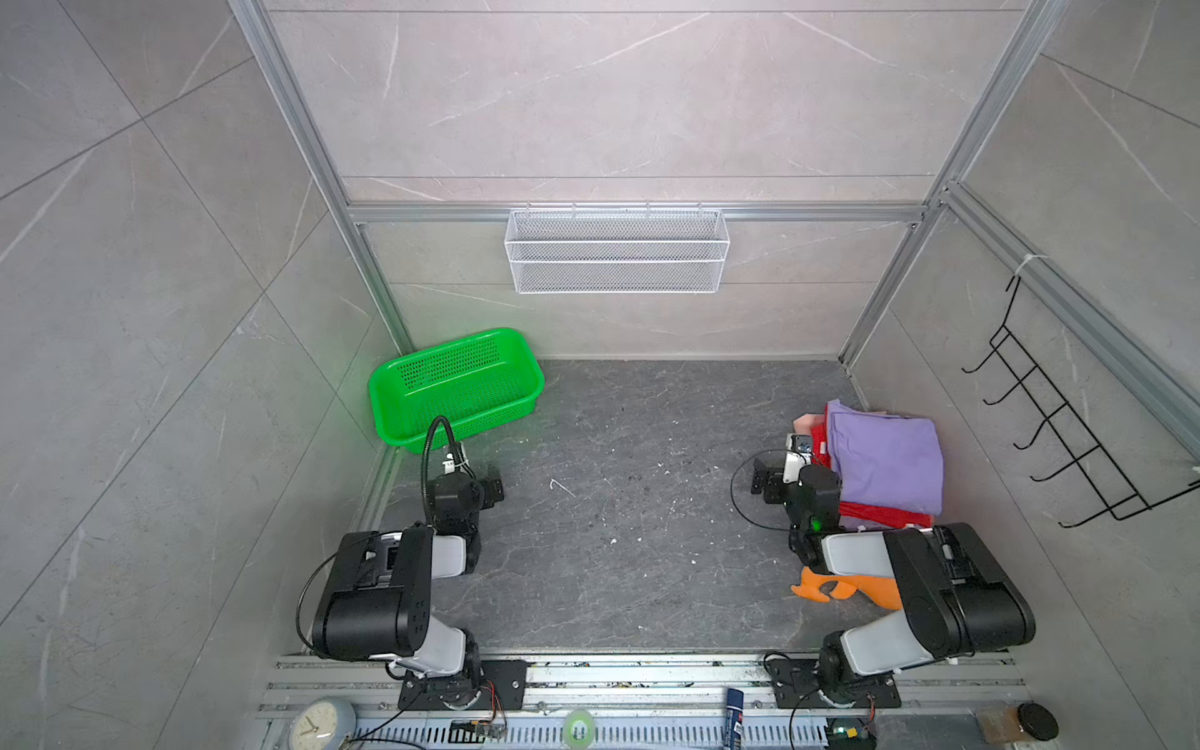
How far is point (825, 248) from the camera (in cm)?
102.0
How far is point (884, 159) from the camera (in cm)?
87.4
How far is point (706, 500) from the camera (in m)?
0.970
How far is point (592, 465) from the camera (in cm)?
102.3
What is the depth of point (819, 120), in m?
0.819
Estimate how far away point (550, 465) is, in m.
1.024
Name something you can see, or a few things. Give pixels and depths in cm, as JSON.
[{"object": "white wire mesh shelf", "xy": [689, 262], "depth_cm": 100.5}]
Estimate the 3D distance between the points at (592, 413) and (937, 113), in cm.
88.1
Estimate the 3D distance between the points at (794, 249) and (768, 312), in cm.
17.0
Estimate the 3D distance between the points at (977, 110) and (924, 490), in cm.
68.4
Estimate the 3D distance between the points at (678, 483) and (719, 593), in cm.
23.8
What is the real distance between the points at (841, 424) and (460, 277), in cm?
90.3
